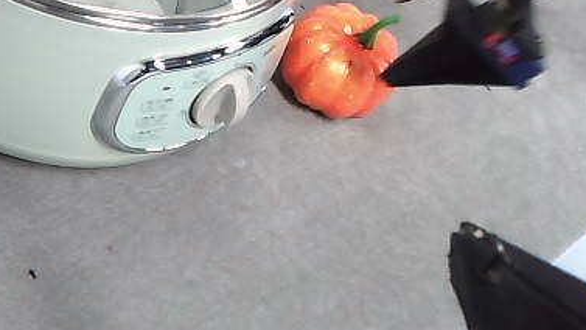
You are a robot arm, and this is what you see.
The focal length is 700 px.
Quick check: how far is the orange pumpkin near <341, 50> from the knob near <224, 101> in inches?
Answer: 5.5 inches
What's the knob near <224, 101>'s width in inches?
Answer: 1.5 inches
Which is closer to the camera if you compare the orange pumpkin near <341, 50> and the knob near <224, 101>?
Answer: the knob
